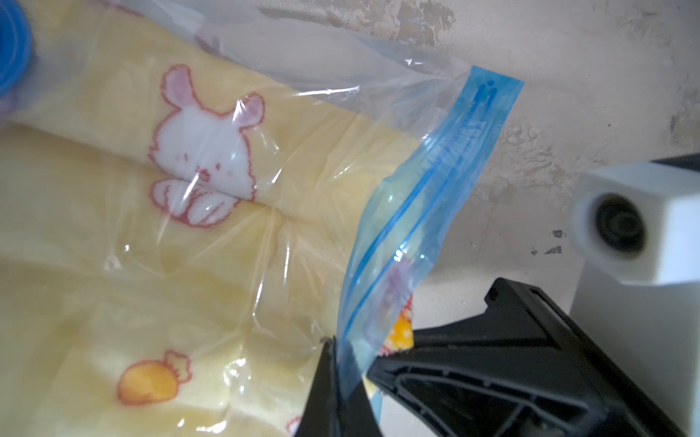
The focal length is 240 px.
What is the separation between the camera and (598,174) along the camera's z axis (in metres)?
0.09

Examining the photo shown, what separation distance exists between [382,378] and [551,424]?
0.212 ft

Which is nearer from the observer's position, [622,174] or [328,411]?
[328,411]

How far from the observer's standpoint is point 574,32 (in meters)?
0.27

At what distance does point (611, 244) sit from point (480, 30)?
22.9 centimetres

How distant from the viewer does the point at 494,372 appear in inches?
3.84

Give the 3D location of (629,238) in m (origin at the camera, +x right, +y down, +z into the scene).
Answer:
(0.109, 0.009, 0.092)

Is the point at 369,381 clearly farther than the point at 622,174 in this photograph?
Yes

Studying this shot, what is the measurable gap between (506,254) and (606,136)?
0.611ft

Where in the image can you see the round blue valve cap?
(12, 50)

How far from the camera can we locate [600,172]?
9.3 centimetres

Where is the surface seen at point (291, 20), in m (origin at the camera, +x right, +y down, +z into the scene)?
(-0.039, -0.139, 0.188)

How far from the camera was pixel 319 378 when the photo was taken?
2.90 inches

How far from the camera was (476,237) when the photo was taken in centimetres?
23.7

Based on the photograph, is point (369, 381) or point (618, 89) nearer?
point (369, 381)

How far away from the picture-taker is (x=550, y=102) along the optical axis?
25.9 cm

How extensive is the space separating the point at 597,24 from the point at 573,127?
117 mm

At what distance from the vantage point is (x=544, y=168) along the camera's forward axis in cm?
25.7
